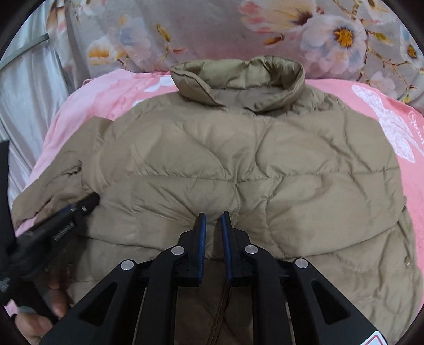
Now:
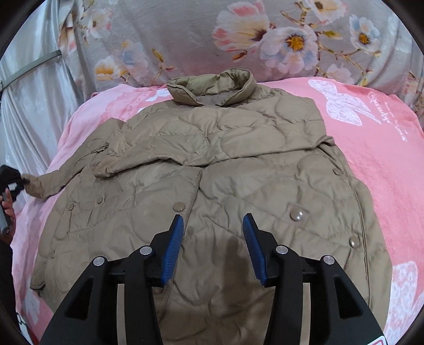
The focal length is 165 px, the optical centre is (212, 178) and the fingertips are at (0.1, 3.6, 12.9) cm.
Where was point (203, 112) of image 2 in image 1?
[230, 125]
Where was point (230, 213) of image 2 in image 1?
out of view
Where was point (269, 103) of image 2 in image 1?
[333, 122]
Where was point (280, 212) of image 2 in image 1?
out of view
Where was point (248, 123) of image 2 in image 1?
[312, 166]
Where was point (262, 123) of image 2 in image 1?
[334, 168]
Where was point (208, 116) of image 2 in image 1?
[240, 136]
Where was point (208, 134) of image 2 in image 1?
[240, 181]
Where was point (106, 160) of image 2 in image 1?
[75, 194]
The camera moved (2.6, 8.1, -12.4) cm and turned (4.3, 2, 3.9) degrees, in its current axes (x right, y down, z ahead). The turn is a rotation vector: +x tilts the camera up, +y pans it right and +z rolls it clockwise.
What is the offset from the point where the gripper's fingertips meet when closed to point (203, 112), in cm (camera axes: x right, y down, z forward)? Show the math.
Same point in image 1: (230, 125)
Lens distortion: too large to triangulate
Estimated depth ≈ 30.9 cm
Right of the camera ≈ -1.8 cm
Down from the camera ≈ -13.1 cm
Offset = (right, down, depth) − fingertips = (-1.8, -13.1, 30.9) − (0.1, 3.6, 12.9) = (-1.9, -16.7, 18.0) cm
Would the fingertips close on that exact spot? no
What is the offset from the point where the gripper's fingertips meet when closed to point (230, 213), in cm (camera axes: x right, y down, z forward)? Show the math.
Same point in image 1: out of view, so can't triangulate
Estimated depth ≈ 15.4 cm
Right of the camera = (x − centre x) × depth ÷ focal length = (230 − 212) × 15.4 ÷ 165 = 1.7 cm
Down from the camera = (y − centre y) × depth ÷ focal length = (213 − 178) × 15.4 ÷ 165 = 3.3 cm
Offset = (right, down, depth) − fingertips = (1.7, 3.3, 15.4) − (0.1, 3.6, 12.9) = (1.6, -0.3, 2.5) cm
Would the fingertips close on that exact spot? no
